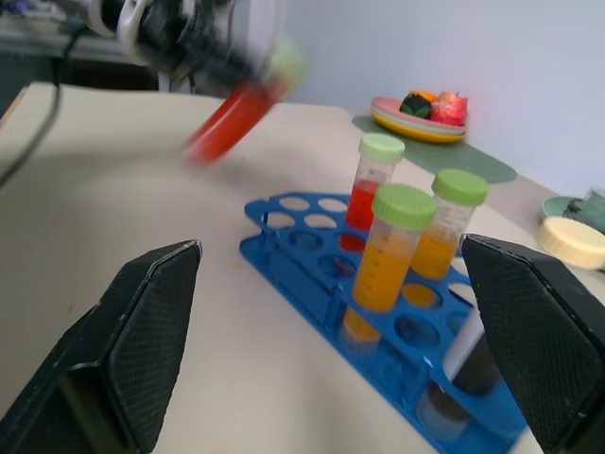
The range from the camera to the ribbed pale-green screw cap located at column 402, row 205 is 198mm.
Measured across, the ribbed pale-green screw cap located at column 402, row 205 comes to 32mm.
